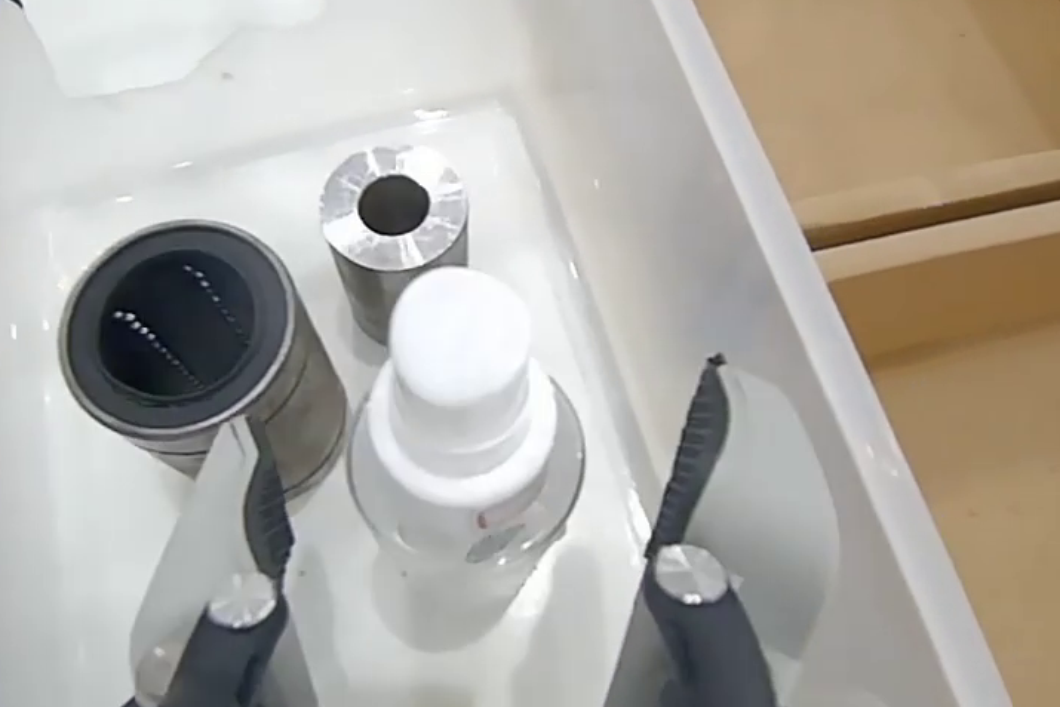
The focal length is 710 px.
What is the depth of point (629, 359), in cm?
21.3
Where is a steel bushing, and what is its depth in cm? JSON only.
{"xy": [393, 239], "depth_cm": 17.6}
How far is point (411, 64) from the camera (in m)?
0.228
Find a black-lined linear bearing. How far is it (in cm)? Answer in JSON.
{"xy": [196, 356], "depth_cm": 19.1}
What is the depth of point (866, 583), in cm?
11.7
